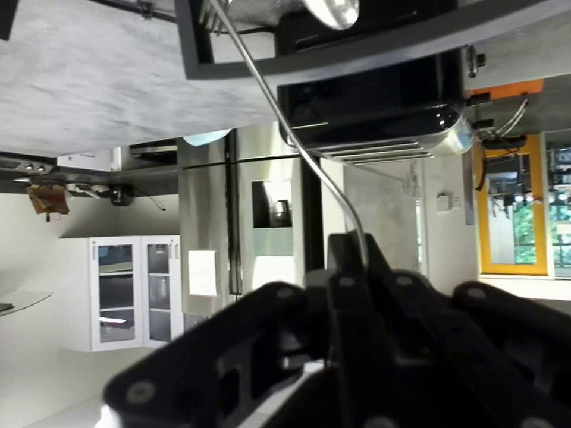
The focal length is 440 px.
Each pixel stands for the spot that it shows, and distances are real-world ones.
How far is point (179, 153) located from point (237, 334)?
8.903 ft

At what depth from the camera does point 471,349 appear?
0.092 m

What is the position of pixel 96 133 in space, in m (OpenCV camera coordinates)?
(-0.555, -0.236, 1.257)

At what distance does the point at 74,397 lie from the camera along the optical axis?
320.4 cm

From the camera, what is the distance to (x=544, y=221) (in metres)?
4.664

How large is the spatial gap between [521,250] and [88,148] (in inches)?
181.05

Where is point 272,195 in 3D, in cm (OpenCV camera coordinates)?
(-7.7, -10.6, 246.0)

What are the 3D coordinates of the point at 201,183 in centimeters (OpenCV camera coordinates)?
(-51.5, -18.4, 264.5)

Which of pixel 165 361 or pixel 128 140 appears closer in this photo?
pixel 165 361

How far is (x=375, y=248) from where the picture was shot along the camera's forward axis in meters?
0.155

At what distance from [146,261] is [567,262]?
4.214 m

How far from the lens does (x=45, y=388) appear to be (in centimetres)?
304.6

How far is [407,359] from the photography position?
10.3 centimetres

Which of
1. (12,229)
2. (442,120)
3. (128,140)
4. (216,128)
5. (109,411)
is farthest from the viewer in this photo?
(12,229)

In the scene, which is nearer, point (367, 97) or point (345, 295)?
point (345, 295)

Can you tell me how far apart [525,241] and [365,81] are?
4849mm

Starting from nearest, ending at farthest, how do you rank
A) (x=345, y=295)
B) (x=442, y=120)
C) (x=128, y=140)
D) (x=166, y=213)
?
(x=345, y=295)
(x=442, y=120)
(x=128, y=140)
(x=166, y=213)

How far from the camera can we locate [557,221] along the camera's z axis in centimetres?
467.5

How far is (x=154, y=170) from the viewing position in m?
3.250

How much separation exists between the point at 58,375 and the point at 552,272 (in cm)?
472.2

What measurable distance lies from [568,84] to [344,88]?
3.447 meters

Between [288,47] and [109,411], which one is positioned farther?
[288,47]

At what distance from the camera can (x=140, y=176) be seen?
10.815 feet
